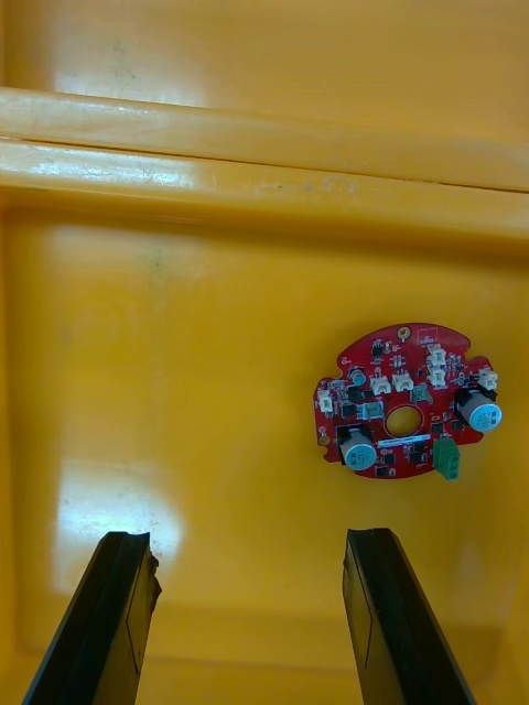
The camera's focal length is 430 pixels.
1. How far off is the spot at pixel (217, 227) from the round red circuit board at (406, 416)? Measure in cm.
About 13.6cm, straight-line.
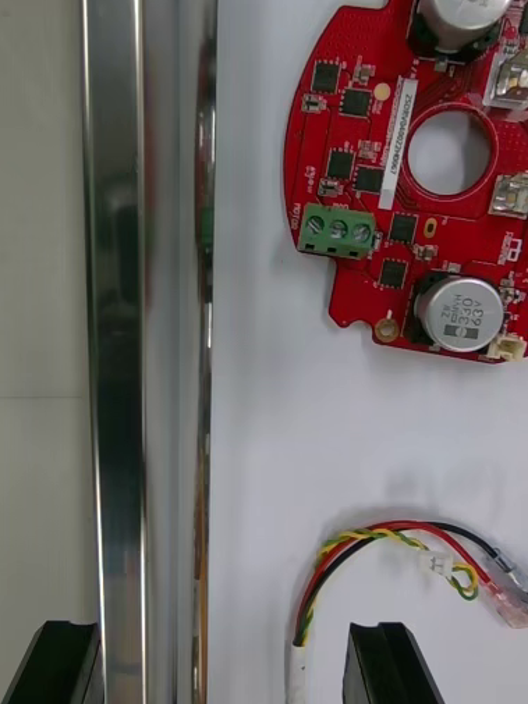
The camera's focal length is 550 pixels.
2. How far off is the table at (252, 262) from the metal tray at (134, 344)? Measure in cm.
About 4.3cm, straight-line.
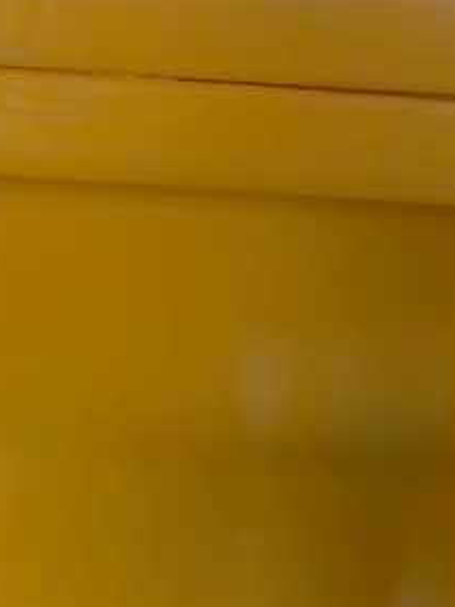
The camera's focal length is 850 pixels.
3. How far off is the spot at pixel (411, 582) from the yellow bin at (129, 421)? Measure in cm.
About 9.4cm, straight-line.
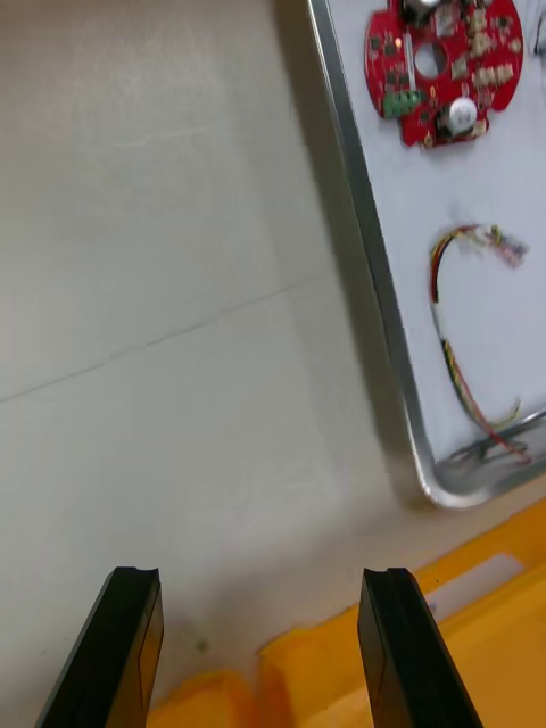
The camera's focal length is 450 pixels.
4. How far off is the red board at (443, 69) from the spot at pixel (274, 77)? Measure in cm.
About 9.8cm, straight-line.
